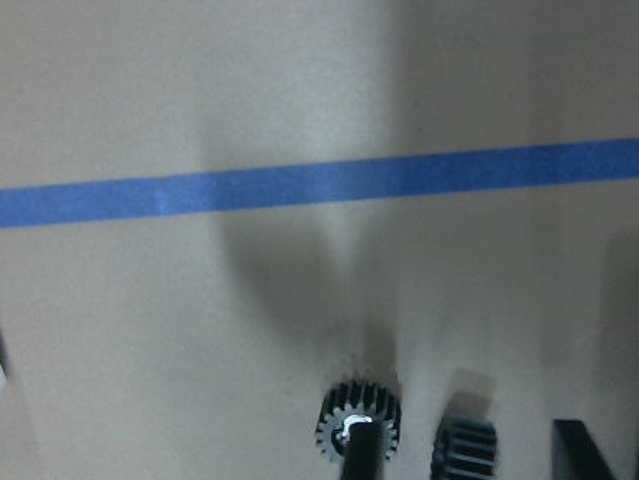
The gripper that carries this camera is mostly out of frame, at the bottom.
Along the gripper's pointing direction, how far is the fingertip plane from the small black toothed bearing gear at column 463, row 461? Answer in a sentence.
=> The forward offset of the small black toothed bearing gear at column 463, row 461 from the gripper's fingertips along the approach axis is 0.8 cm.
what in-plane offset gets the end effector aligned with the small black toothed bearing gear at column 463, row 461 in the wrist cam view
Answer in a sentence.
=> The sideways and vertical offset from the gripper's axis to the small black toothed bearing gear at column 463, row 461 is 0.0 cm to the left and 0.4 cm down.
